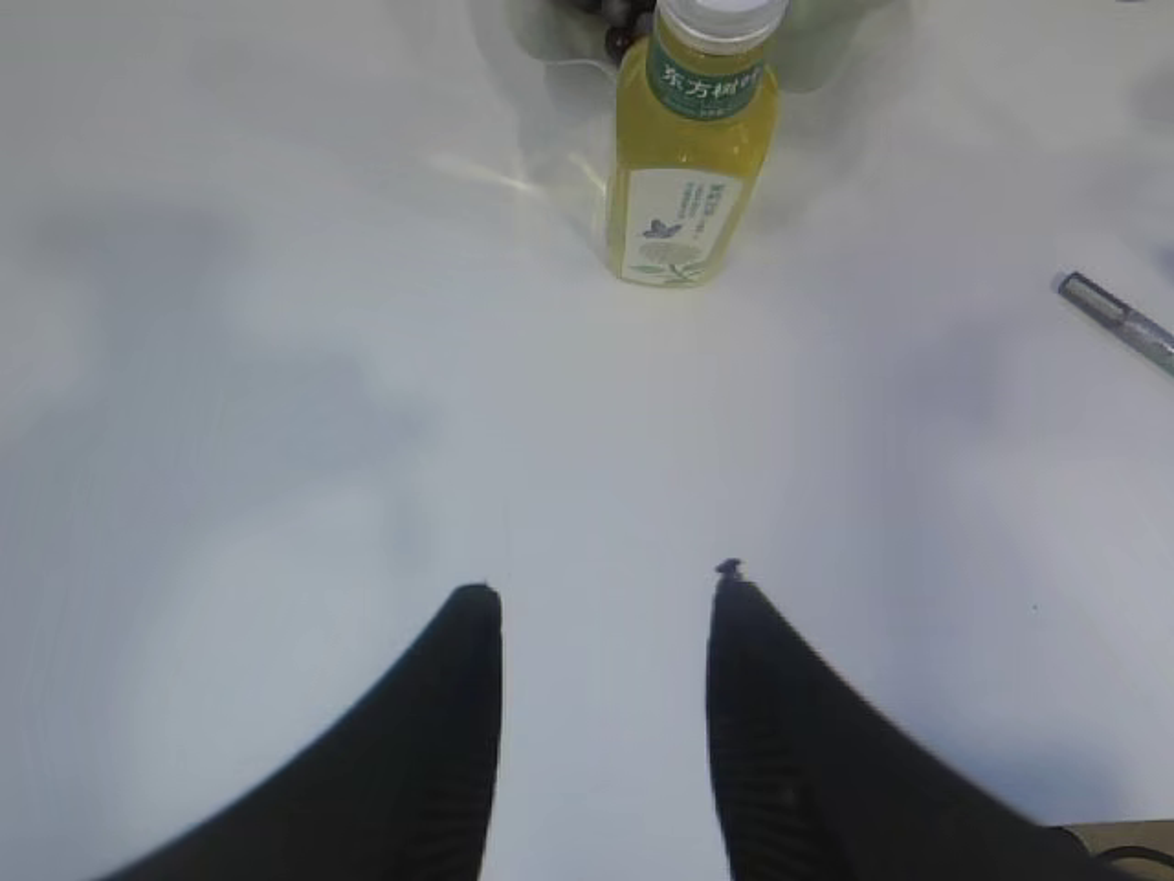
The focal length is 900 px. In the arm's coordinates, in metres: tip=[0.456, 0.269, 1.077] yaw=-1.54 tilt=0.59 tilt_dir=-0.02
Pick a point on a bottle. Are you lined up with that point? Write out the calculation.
Bottle: at (699, 90)
Spot straight below the gripper: (572, 624)
Error right in the image ≈ 0.039 m
Error up in the image ≈ 0.178 m
Image right, in the arm's axes = (cos(yaw), sin(yaw)) = (cos(-1.54), sin(-1.54)) = (0.031, -1.000)
Image up, in the arm's axes = (-sin(yaw), cos(yaw)) = (1.000, 0.031)
Move = error right * image right + error up * image up = 0.039 * (0.031, -1.000) + 0.178 * (1.000, 0.031) = (0.179, -0.033) m
Target = tip + move = (0.456, 0.269) + (0.179, -0.033) = (0.635, 0.236) m
Length of the move = sqrt(0.179^2 + (-0.033)^2) = 0.182 m
Lined up (within 0.02 m)? 0.182 >= 0.02, so no
